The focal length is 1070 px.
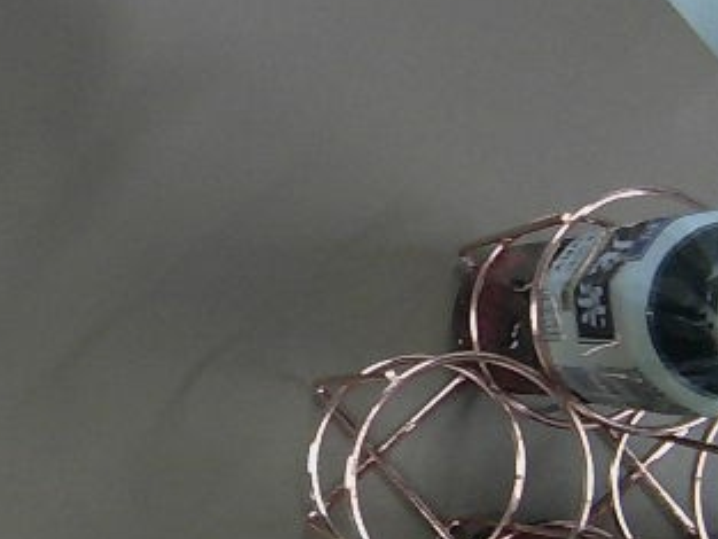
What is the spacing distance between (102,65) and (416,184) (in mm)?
148

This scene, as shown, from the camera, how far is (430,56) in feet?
1.632

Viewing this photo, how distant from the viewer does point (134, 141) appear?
458 mm

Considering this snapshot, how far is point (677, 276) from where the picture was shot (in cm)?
31.7

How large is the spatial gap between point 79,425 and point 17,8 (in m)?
0.181

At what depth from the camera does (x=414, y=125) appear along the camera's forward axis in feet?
1.614

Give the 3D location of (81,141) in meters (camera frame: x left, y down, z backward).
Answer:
(0.119, -0.056, -0.452)

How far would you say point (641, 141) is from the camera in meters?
0.519

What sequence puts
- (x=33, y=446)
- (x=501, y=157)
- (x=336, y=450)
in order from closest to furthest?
(x=33, y=446) < (x=336, y=450) < (x=501, y=157)

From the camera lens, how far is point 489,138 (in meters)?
0.500

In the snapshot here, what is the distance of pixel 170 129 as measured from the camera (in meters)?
0.463

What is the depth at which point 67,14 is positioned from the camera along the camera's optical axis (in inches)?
17.98

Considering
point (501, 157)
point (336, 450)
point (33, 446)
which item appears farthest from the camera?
point (501, 157)

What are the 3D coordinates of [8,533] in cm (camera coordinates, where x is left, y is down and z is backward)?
(14.6, 11.0, -42.6)

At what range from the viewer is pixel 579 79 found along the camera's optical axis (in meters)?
0.514

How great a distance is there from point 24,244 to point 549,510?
0.856 feet

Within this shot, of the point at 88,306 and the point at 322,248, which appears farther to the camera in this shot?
the point at 322,248

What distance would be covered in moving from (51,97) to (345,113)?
12.9 centimetres

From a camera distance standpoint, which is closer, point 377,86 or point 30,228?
point 30,228

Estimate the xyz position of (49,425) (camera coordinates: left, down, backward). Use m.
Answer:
(0.130, 0.065, -0.435)

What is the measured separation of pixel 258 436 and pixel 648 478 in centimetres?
18.0

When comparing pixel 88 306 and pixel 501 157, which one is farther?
pixel 501 157

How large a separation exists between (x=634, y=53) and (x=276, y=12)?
16.9cm
